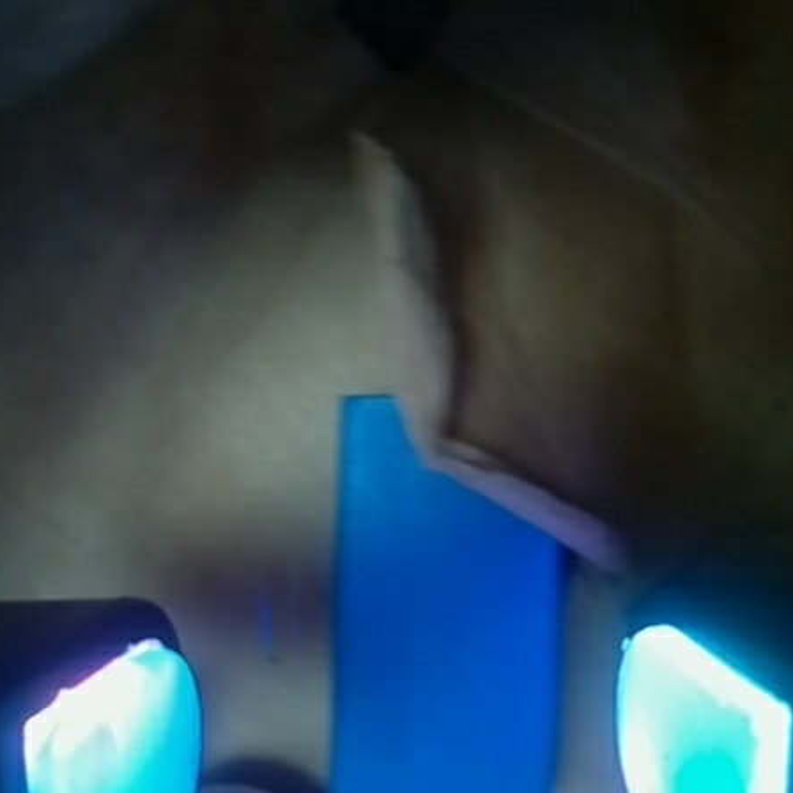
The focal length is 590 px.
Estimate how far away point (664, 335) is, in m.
0.080
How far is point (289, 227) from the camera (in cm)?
9.0
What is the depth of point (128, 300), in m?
0.089
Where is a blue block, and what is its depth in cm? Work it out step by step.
Location: (446, 583)
Opposite edges: (336, 622), (560, 627)
Apparent span = √((560 - 336)² + (627 - 622)²) = 224 px
Actual span ≈ 2.9 cm
Depth = focal length × actual span / apparent span = 590 × 2.9 / 224 = 7.6 cm
